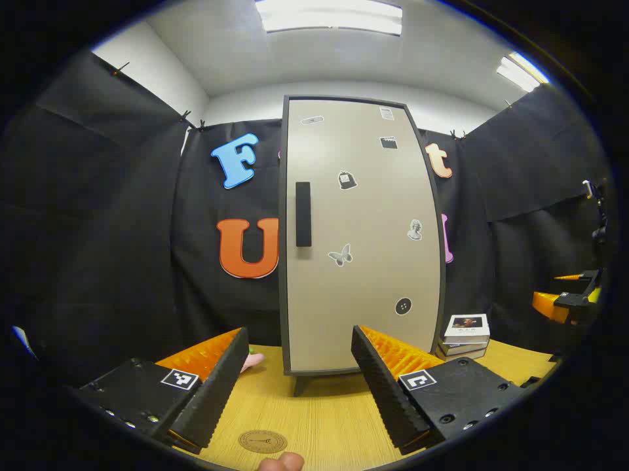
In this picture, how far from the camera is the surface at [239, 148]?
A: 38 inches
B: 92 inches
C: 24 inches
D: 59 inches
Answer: A
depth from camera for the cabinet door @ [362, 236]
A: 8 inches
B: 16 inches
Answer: B
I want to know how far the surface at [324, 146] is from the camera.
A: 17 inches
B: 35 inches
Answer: A
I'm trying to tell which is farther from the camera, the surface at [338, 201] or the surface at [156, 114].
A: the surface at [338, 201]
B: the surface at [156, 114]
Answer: B
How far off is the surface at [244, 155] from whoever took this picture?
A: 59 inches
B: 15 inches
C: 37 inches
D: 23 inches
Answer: C
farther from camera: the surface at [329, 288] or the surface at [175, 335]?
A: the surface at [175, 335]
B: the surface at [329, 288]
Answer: A
